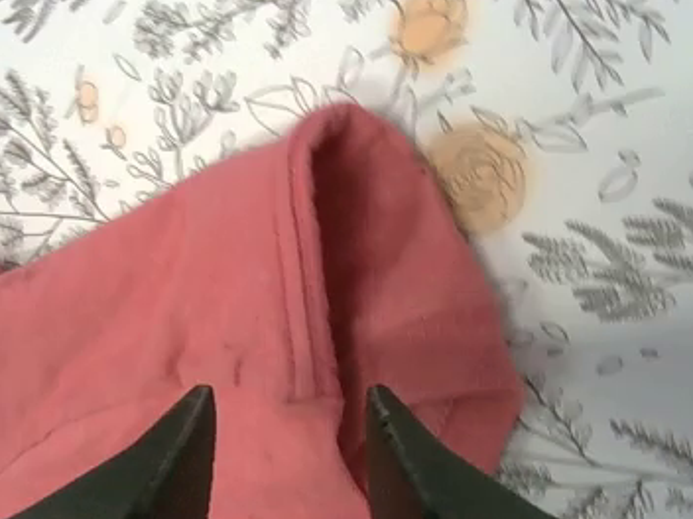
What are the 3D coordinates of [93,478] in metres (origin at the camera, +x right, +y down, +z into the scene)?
(-0.032, 0.028, 0.094)

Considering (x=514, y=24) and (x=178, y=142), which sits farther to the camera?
(x=178, y=142)

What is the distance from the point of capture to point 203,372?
8.76 inches

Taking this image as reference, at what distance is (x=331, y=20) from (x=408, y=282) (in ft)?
0.239

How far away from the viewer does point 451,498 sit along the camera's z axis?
89mm

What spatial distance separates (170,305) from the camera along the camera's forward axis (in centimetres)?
23.0

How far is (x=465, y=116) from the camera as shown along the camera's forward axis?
0.190 m

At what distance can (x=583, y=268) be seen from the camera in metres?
0.178

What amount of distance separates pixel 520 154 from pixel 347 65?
5.3 centimetres

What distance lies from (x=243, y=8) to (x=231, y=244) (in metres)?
0.069

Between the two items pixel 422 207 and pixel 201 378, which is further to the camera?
pixel 201 378

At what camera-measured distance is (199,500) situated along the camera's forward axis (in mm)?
120

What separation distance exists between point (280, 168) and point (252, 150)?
0.017 metres

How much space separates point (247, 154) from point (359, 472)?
9.0 centimetres

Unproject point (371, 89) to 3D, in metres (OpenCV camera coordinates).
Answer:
(0.006, -0.044, 0.203)

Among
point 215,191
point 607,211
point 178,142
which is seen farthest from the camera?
point 178,142

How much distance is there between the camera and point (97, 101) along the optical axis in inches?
10.21

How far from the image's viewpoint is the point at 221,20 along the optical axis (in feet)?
0.745

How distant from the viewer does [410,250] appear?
0.629ft

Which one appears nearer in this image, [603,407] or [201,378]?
[603,407]

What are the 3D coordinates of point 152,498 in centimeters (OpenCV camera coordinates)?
(-2.2, 2.8, 8.7)

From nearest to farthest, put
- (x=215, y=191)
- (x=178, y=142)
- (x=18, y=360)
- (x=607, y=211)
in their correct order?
(x=607, y=211)
(x=215, y=191)
(x=178, y=142)
(x=18, y=360)

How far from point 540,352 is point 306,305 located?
5.7 centimetres
